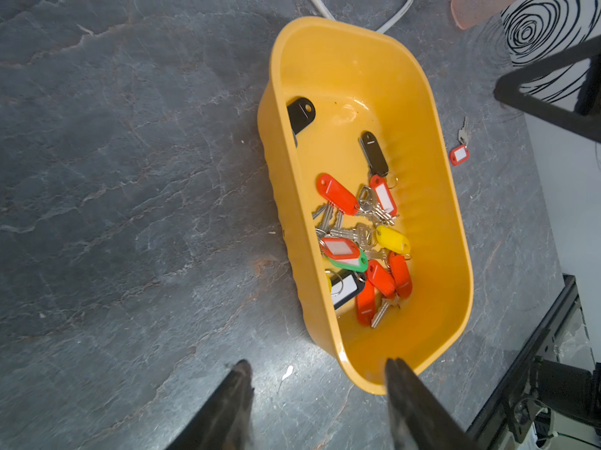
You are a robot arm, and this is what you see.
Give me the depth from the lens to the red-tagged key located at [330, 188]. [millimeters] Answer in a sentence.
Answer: The red-tagged key located at [330, 188] sits about 231 millimeters away.
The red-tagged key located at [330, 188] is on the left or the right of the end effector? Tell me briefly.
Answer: Should be right.
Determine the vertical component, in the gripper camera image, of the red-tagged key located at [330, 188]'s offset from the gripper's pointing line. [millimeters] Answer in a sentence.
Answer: Moving 13 millimeters up aligns it.
